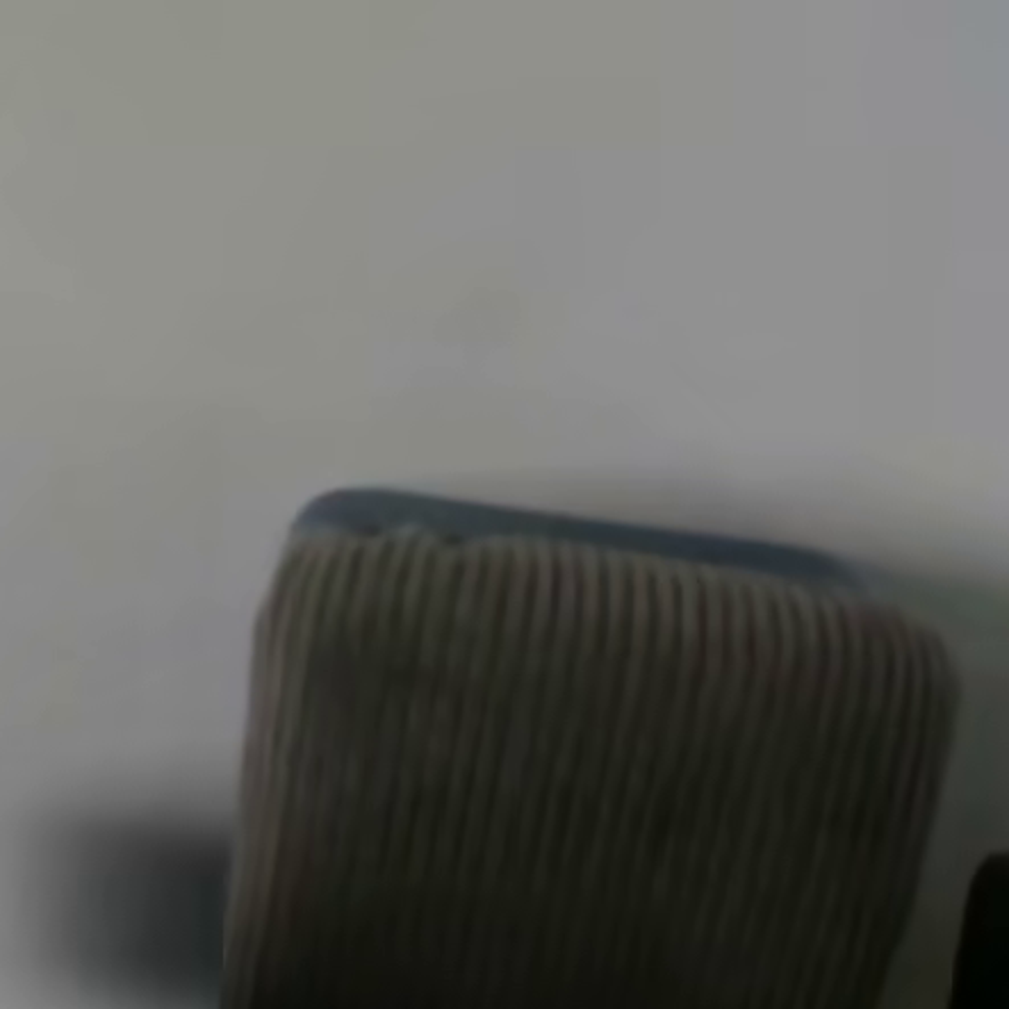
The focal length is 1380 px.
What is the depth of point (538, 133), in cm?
12.0
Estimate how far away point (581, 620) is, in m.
0.11
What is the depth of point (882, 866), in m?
0.11
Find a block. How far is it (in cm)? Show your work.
Pixel: (586, 798)
Edges: (243, 785), (923, 855)
Apparent size = √((923 - 243)² + (855 - 785)²) = 684 px
Physical size ≈ 5.5 cm
Distance = focal length × physical size / apparent size = 1380 × 5.5 / 684 = 11.1 cm
